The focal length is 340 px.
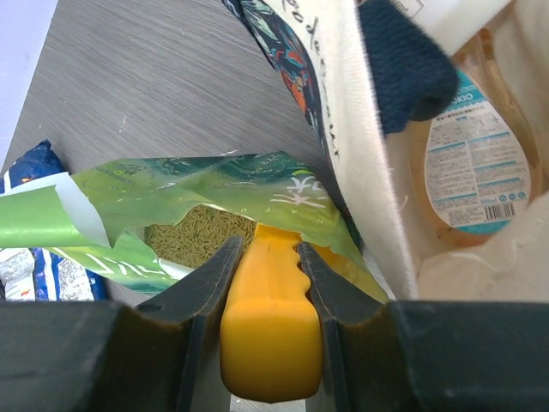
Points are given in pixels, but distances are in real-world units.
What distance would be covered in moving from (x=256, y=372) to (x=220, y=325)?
0.59 inches

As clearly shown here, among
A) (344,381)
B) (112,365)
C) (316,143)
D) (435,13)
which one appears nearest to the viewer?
(112,365)

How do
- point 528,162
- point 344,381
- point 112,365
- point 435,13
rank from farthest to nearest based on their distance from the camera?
point 528,162 > point 435,13 > point 344,381 > point 112,365

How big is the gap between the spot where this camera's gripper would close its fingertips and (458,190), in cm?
18.1

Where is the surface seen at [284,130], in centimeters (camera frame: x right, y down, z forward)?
(0.9, -8.2, 37.0)

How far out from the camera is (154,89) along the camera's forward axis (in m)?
0.45

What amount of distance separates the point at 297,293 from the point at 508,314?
56 mm

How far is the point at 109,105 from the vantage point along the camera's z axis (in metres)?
0.49

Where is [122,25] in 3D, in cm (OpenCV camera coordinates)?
(-22.2, -26.1, 48.1)

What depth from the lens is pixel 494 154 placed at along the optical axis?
0.25m

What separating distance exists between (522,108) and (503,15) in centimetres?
7.1

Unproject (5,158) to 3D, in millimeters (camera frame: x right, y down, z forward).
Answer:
(-495, -87, 608)

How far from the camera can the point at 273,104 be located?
1.232 ft

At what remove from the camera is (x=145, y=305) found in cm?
7.6

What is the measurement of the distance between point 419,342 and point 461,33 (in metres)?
0.26

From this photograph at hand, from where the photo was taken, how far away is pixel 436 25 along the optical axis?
222 millimetres

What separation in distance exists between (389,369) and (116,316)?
1.28 inches

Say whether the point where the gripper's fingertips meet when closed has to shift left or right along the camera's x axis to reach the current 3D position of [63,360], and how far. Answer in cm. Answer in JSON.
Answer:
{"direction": "left", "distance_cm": 1.6}

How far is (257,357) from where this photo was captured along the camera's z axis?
0.07m

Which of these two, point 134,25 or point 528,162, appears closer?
point 528,162

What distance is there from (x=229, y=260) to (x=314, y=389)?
51 millimetres

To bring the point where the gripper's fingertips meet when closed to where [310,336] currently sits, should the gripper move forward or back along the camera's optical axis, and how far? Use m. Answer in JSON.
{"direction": "back", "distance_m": 0.076}

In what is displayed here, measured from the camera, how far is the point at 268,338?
72 mm

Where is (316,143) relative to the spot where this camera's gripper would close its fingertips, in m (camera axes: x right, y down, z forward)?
(0.046, -0.083, 0.204)

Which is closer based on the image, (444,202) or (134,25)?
(444,202)

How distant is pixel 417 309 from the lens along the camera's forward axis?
3.4cm

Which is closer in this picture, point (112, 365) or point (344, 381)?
point (112, 365)
